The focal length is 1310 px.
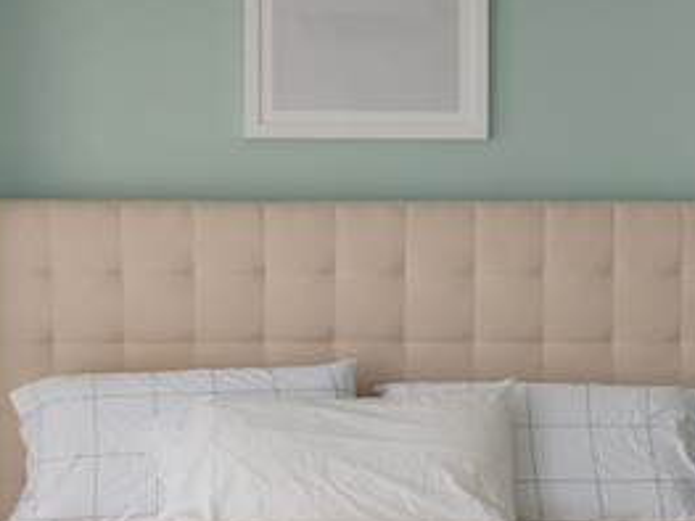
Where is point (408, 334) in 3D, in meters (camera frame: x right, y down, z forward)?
(0.17, 0.21, 3.64)

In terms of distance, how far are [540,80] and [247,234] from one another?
955mm

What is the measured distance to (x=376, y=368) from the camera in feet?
12.0

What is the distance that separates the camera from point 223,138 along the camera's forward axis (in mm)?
3811

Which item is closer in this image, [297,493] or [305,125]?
[297,493]

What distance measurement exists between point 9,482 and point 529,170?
167 cm

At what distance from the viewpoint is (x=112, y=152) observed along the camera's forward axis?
3835 mm

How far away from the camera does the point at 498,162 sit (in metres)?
3.78

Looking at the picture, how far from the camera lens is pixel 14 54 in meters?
3.84

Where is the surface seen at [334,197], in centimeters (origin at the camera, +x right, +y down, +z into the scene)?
(-3, -18, 379)

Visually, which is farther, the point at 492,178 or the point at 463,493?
the point at 492,178

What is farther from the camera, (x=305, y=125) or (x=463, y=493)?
(x=305, y=125)

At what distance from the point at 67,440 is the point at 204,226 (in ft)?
2.19

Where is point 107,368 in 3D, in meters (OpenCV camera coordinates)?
(-0.65, 0.30, 3.67)

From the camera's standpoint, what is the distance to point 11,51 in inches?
151

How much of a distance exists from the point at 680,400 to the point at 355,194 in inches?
42.9

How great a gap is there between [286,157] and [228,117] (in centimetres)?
20

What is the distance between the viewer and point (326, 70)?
3.77 metres

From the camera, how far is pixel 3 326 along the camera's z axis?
12.0ft

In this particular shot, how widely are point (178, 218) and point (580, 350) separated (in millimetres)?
1163

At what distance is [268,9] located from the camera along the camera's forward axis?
376 cm
